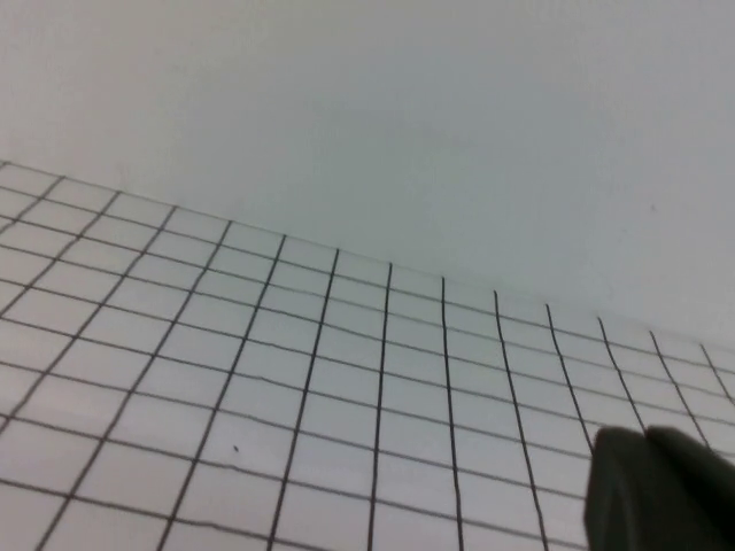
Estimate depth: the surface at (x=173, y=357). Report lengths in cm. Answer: 50.5 cm
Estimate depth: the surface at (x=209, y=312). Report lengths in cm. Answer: 55.8 cm
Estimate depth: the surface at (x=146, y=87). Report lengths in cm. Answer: 61.1 cm
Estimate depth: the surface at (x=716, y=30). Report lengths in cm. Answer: 54.9 cm
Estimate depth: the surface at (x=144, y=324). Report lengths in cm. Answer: 52.7 cm
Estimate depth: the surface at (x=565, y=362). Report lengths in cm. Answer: 65.2 cm
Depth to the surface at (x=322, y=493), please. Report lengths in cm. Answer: 43.0 cm
